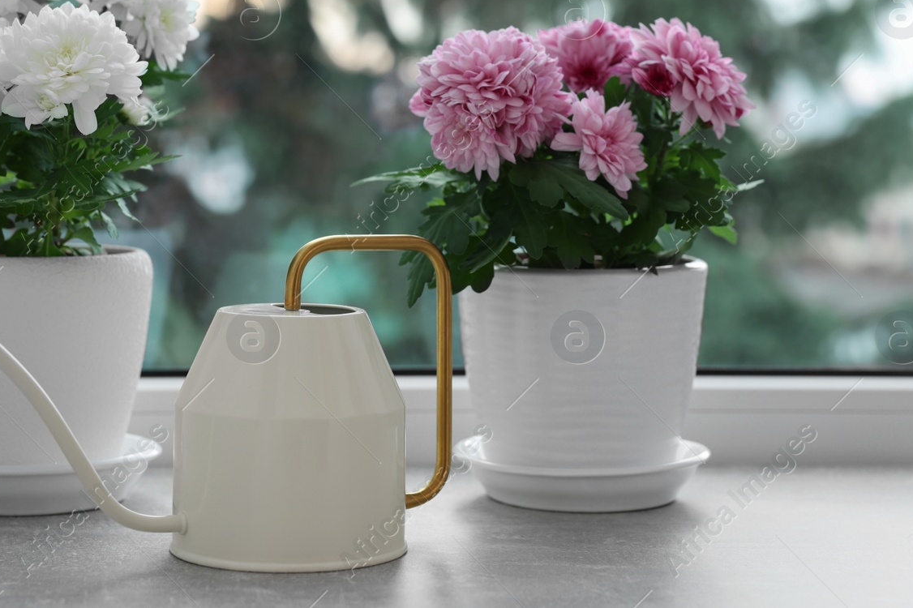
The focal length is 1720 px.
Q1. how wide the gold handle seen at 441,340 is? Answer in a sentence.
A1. From the image, the width of the gold handle seen at 441,340 is estimated at 0.091 m.

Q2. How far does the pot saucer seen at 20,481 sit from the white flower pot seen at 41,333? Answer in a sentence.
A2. The distance separating the white flower pot seen at 41,333 and the pot saucer seen at 20,481 is roughly 0.085 m.

